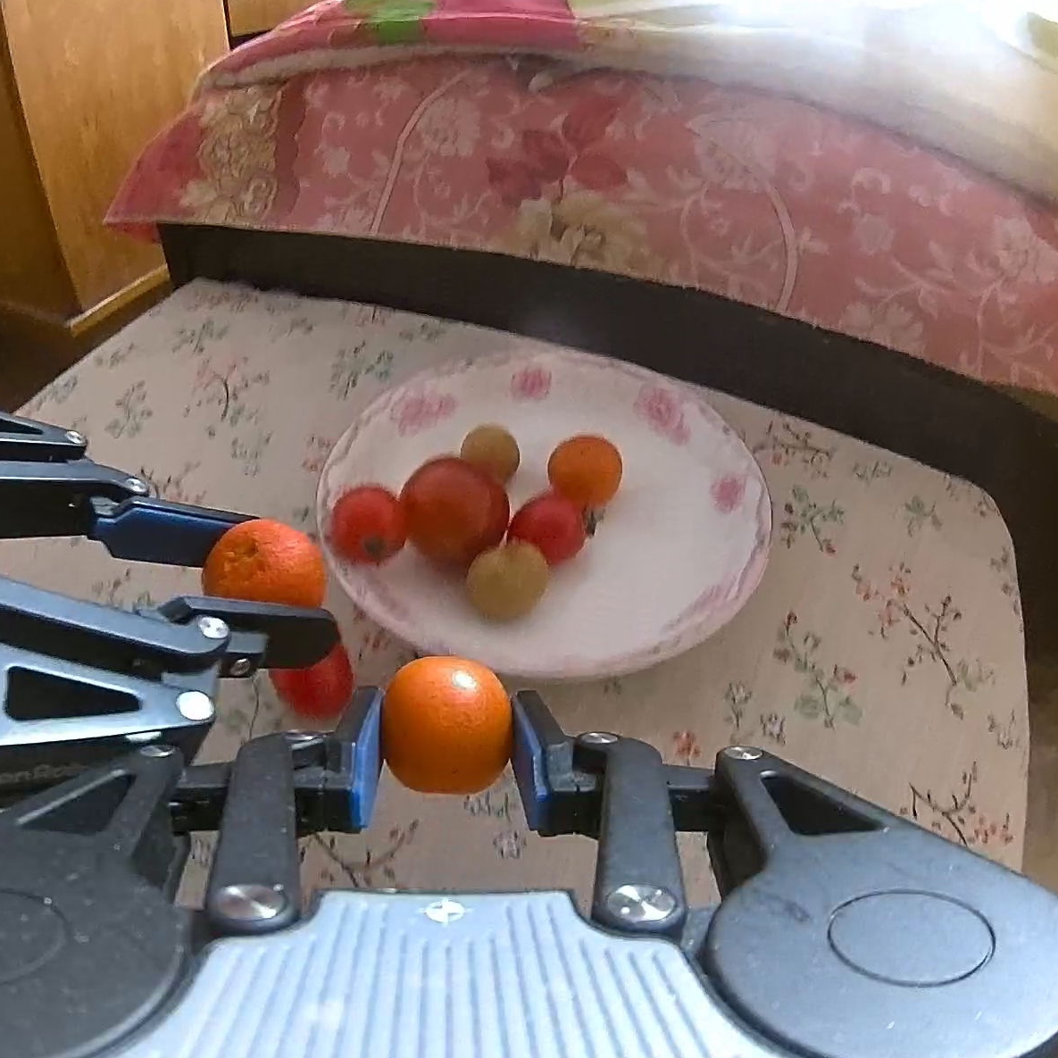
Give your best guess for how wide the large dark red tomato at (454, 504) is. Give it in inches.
1.6 inches
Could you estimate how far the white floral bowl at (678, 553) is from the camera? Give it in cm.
26.2 centimeters
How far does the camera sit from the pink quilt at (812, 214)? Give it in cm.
26.7 centimeters
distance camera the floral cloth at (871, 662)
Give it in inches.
8.9 inches
